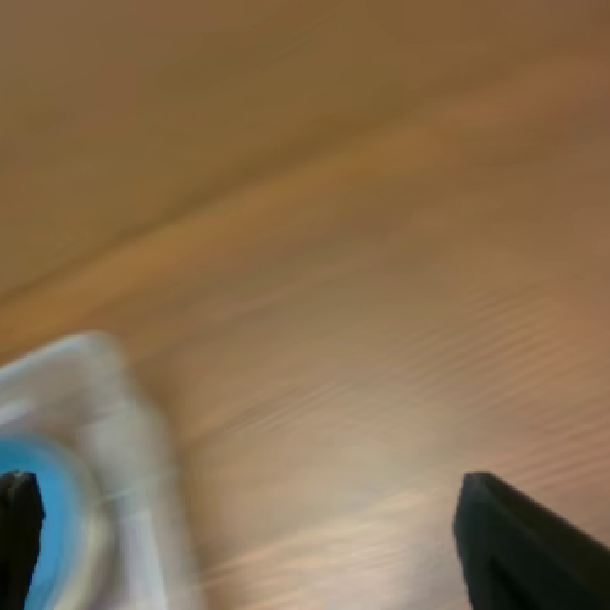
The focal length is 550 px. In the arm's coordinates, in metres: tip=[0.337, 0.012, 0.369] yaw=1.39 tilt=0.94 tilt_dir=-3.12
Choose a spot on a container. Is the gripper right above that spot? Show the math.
Container: pixel (61, 395)
Where the gripper would land: (375, 572)
Gap right in the image ≈ -0.254 m
Gap up in the image ≈ 0.141 m
Image right, in the arm's axes = (cos(yaw), sin(yaw)) = (cos(1.39), sin(1.39)) = (0.180, 0.984)
Image up, in the arm's axes = (-sin(yaw), cos(yaw)) = (-0.984, 0.180)
Move = gap right · image right + gap up · image up = -0.254 · (0.180, 0.984) + 0.141 · (-0.984, 0.180) = (-0.184, -0.225) m
New position = tip + move = (0.337, 0.012) + (-0.184, -0.225) = (0.153, -0.213) m
Length of the move = √((-0.184)² + (-0.225)²) = 0.291 m
Lined up (within 0.02 m)? 0.291 ≥ 0.02, so no
